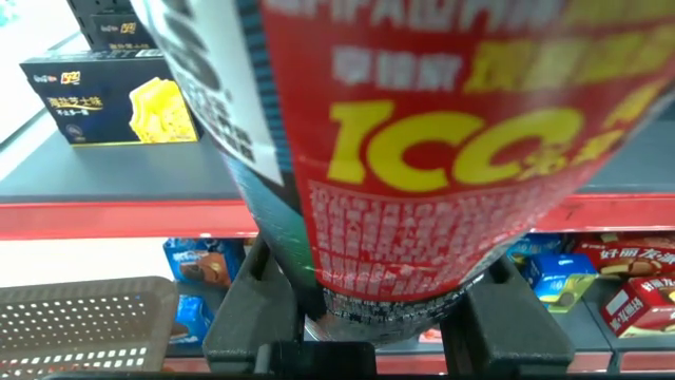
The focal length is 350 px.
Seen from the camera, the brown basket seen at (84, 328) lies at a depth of 345 millimetres.
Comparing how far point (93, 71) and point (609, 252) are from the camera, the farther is point (609, 252).
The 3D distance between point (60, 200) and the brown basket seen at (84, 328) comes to 131 millimetres.
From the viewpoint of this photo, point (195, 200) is 353 millimetres away.
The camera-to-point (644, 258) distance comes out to 643 millimetres.
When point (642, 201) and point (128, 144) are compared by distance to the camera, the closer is point (642, 201).
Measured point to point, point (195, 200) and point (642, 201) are 457 millimetres apart.
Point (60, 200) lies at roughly 354 millimetres from the camera.
